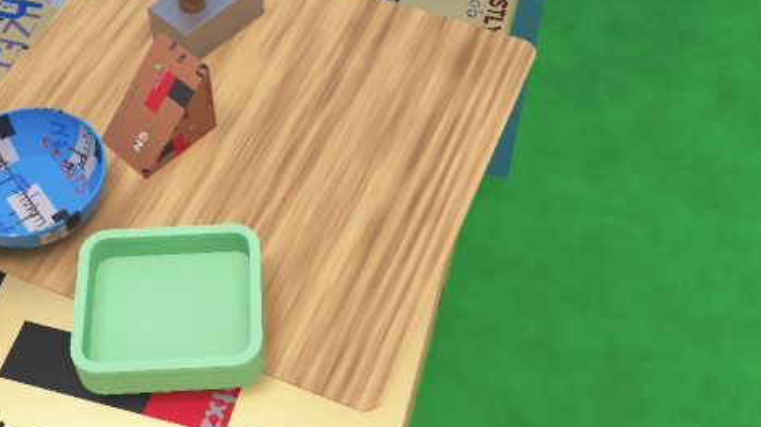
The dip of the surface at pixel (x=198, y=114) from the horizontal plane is 90°.
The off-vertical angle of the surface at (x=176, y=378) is 0°.
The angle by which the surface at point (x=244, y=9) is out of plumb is 0°.
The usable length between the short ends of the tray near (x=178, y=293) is 0.08 m.
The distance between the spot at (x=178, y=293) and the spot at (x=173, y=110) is 0.11 m.
